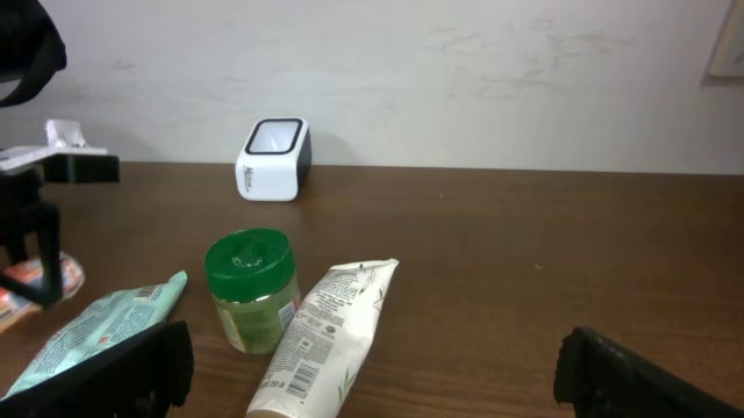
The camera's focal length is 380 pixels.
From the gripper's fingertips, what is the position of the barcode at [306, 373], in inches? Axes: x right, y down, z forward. (-1.6, 2.8, 5.7)
